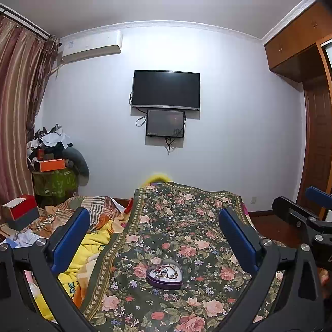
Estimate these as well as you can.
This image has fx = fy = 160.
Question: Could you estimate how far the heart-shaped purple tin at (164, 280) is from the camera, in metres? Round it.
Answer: Around 0.3 m.

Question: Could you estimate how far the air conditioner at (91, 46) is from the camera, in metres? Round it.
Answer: Around 1.4 m.

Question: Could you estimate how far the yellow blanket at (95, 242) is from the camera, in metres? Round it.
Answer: Around 0.5 m.

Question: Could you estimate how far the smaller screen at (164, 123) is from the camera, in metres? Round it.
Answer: Around 1.6 m.

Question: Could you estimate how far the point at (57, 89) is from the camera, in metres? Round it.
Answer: Around 1.6 m.

